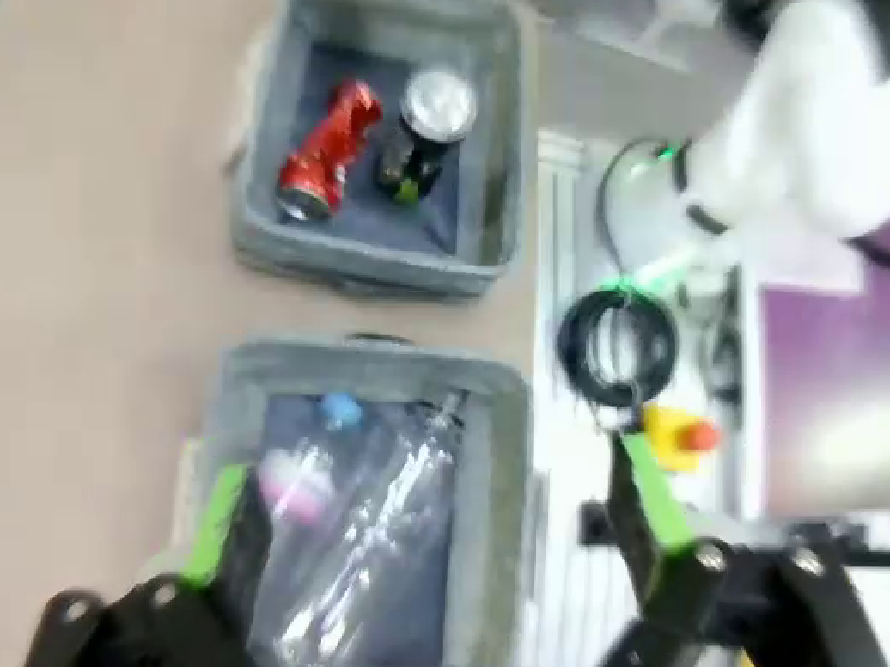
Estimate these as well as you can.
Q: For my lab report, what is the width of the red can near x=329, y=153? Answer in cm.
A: 4.6 centimetres.
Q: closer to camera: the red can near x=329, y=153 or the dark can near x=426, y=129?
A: The dark can.
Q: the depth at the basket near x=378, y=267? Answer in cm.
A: 47.6 centimetres.
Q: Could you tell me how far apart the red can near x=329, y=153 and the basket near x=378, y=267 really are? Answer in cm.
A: 11.3 centimetres.
